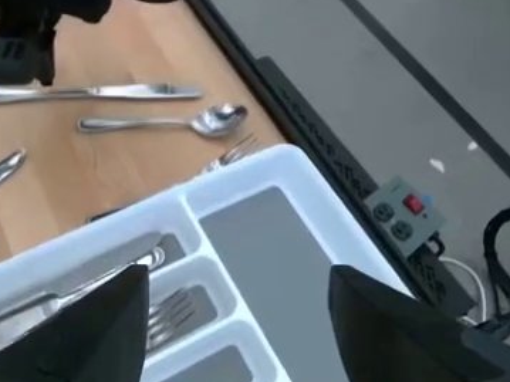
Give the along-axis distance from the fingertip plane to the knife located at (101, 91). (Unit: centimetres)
42.5 centimetres
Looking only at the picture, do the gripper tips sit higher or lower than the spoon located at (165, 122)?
lower
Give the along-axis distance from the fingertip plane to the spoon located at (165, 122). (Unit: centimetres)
39.8 centimetres
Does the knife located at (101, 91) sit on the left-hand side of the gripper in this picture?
yes
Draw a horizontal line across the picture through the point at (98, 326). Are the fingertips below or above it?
above
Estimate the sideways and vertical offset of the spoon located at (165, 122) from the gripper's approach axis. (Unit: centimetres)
left 4.3 centimetres; down 3.6 centimetres
